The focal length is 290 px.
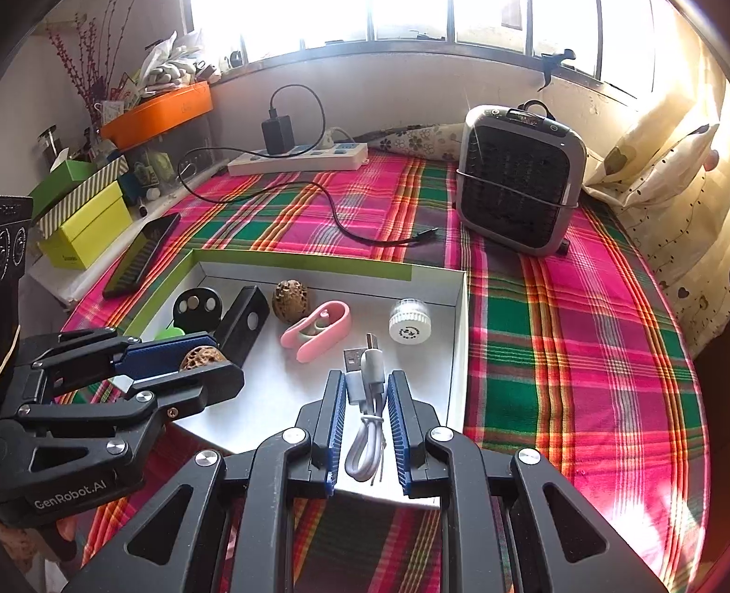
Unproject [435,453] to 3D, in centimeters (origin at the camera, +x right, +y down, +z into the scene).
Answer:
(2.0, 4.5, 7.2)

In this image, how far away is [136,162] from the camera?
0.43 meters

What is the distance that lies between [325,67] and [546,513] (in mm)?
615

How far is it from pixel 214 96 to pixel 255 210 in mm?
419

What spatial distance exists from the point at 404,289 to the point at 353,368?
9.7cm

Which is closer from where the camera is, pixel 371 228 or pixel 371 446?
pixel 371 446

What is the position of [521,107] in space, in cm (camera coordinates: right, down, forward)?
(15.5, -19.0, 20.9)

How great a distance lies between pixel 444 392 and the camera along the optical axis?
6.41 inches

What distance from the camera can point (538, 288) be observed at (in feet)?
0.72

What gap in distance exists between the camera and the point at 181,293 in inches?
8.86

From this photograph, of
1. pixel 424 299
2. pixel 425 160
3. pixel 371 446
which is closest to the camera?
pixel 371 446

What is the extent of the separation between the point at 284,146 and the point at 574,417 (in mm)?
528

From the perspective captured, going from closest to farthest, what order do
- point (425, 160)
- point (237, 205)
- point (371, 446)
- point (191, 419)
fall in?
point (371, 446) < point (191, 419) < point (237, 205) < point (425, 160)

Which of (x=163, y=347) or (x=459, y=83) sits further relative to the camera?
(x=459, y=83)

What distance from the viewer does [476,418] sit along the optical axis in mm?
151

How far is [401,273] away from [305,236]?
0.428ft

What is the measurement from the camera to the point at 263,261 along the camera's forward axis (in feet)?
0.73

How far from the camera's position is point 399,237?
0.915 feet

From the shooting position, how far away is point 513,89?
0.34 m

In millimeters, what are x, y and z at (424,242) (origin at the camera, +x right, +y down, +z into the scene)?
(57, -52, 270)

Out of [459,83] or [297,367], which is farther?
[459,83]

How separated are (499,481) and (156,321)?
10.10 inches

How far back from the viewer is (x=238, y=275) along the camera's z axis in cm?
24.3
